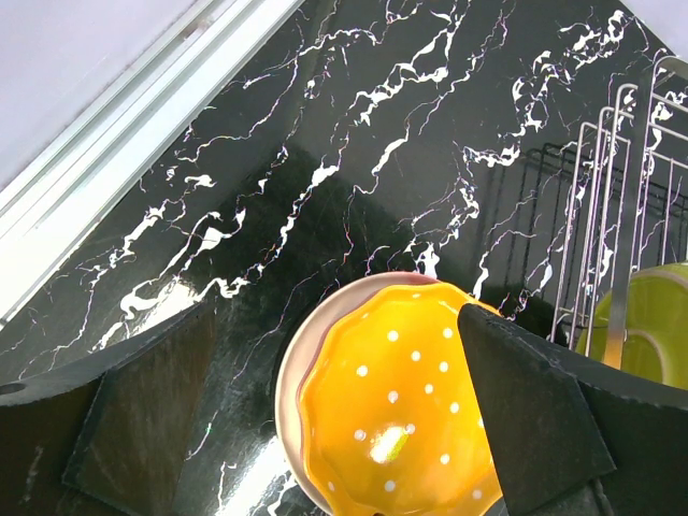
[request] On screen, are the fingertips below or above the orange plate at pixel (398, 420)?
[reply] In the frame, the fingertips are above the orange plate at pixel (398, 420).
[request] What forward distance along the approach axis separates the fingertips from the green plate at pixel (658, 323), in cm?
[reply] About 7.0 cm.
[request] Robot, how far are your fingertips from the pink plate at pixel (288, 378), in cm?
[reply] Looks like 18.9 cm.
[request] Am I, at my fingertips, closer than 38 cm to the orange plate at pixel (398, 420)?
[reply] yes
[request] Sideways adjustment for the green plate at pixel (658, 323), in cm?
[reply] Estimate: 21.4 cm right.
